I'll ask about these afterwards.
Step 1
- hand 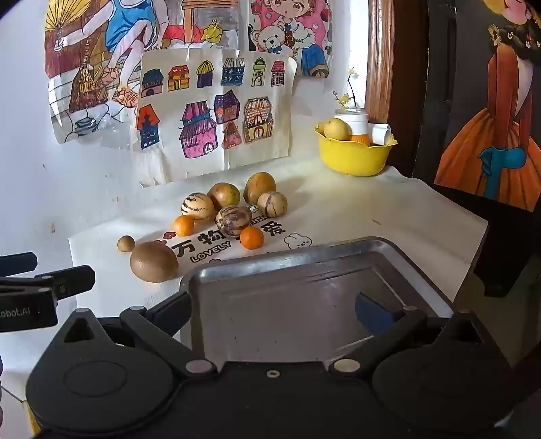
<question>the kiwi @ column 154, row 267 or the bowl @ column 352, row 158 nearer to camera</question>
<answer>the kiwi</answer>
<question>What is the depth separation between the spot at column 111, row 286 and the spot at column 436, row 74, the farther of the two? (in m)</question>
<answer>~0.28 meters</answer>
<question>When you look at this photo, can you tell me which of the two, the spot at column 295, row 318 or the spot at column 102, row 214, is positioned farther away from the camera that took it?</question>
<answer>the spot at column 102, row 214</answer>
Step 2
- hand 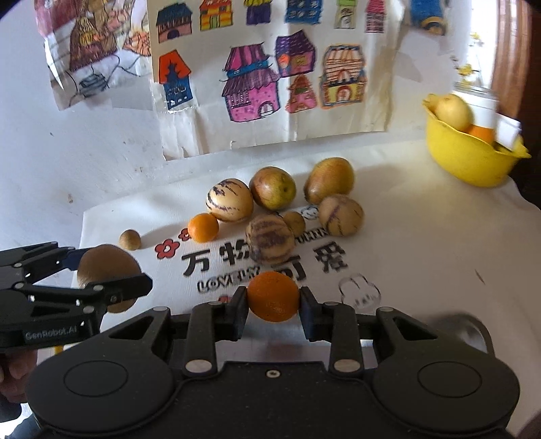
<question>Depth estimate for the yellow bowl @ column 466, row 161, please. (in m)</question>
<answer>~0.29 meters</answer>
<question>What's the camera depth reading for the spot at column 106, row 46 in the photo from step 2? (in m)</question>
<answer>~0.20 meters</answer>
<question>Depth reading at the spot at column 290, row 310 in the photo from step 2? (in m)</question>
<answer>~0.12 meters</answer>
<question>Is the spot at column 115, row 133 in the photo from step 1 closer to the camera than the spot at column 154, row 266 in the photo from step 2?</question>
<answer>no</answer>
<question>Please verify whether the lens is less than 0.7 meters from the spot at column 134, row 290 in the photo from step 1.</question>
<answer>yes</answer>
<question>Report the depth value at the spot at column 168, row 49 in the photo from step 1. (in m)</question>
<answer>~0.32 meters</answer>
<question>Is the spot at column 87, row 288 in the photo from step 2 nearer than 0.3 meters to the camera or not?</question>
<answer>yes</answer>
